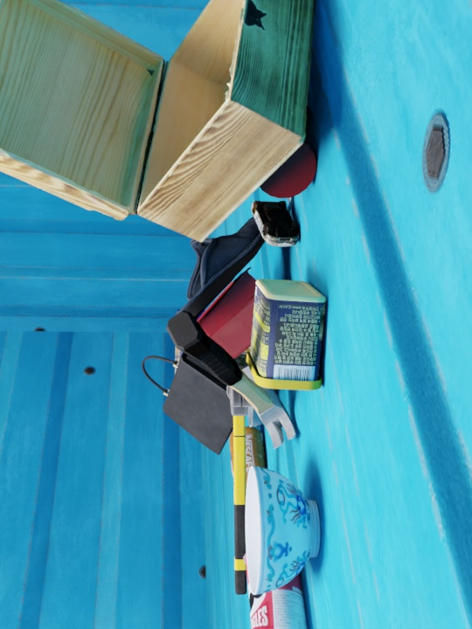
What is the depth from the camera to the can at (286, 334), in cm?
94.1
